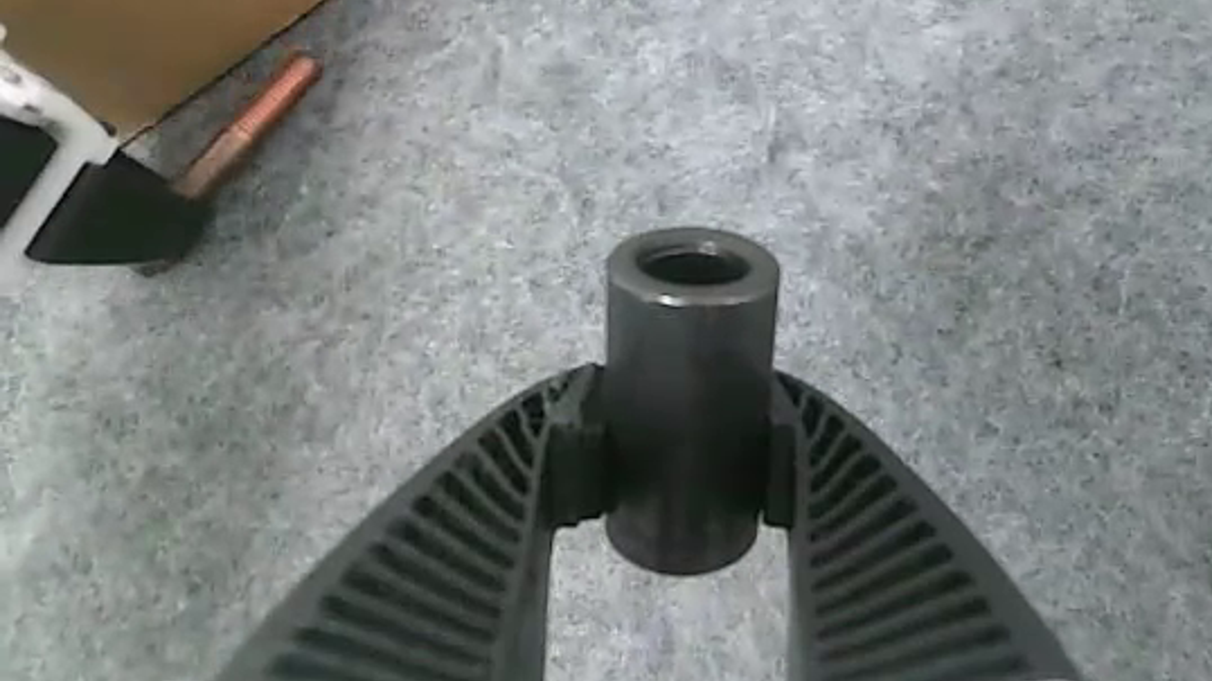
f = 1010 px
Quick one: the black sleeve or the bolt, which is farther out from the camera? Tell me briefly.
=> The bolt, by depth.
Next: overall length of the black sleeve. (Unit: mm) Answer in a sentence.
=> My estimate is 43 mm.
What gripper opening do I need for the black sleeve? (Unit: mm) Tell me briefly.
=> Best guess: 21 mm.
